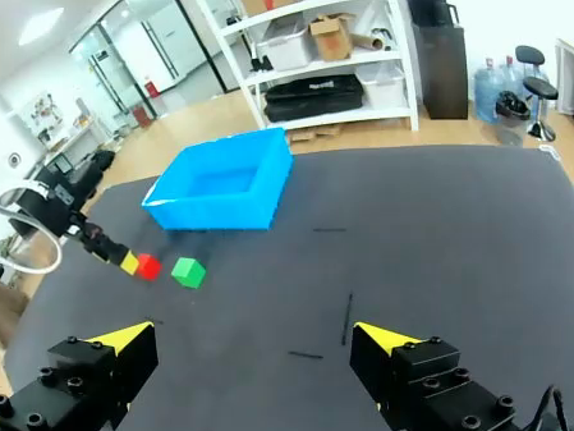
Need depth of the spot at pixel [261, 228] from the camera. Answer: 0.39 m
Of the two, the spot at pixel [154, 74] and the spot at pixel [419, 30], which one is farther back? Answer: the spot at pixel [154, 74]
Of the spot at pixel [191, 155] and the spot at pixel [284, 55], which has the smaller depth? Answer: the spot at pixel [191, 155]
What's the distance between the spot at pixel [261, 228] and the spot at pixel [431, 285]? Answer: 0.24 m
